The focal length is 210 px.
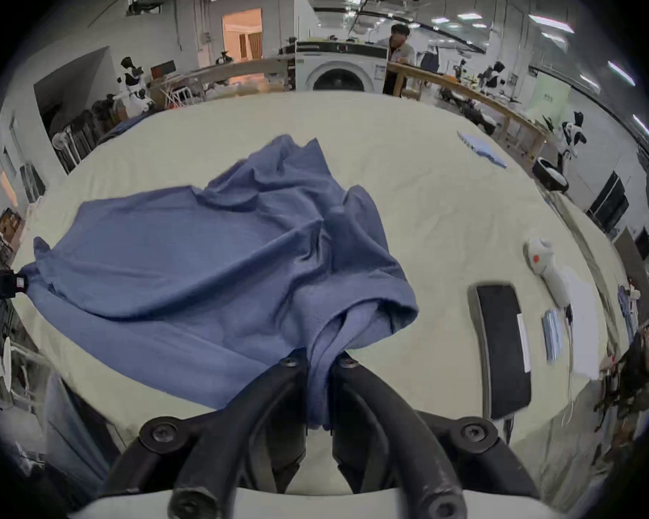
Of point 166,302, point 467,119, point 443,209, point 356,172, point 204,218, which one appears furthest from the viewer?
point 467,119

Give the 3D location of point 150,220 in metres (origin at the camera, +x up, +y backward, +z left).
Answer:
(0.052, -0.202, 0.224)

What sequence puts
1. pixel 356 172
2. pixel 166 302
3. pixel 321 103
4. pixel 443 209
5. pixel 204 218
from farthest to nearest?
pixel 321 103 → pixel 356 172 → pixel 443 209 → pixel 204 218 → pixel 166 302

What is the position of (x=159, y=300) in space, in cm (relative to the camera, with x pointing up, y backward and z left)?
(-3.6, -13.9, 14.2)

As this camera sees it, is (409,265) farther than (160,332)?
Yes

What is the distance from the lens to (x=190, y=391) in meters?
0.11

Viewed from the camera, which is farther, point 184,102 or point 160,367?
point 184,102

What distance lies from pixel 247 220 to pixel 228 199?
0.04m

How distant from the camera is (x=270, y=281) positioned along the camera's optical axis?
0.16 meters

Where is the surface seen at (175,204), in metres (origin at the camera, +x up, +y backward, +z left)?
(0.073, -0.218, 0.194)

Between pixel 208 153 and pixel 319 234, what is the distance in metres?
0.36

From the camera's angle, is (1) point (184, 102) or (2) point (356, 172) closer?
(2) point (356, 172)

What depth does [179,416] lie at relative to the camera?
0.12m

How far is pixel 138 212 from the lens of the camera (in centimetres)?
20.9

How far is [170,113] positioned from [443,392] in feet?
4.32

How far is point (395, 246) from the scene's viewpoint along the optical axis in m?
0.24

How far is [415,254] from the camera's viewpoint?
234 mm

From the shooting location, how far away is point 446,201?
29.4cm

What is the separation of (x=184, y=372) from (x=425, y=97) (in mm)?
6222

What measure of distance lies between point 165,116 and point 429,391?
4.129ft

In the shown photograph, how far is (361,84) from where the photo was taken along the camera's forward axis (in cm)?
105.6

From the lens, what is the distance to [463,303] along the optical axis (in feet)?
0.65

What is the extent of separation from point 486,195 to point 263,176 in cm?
41.1
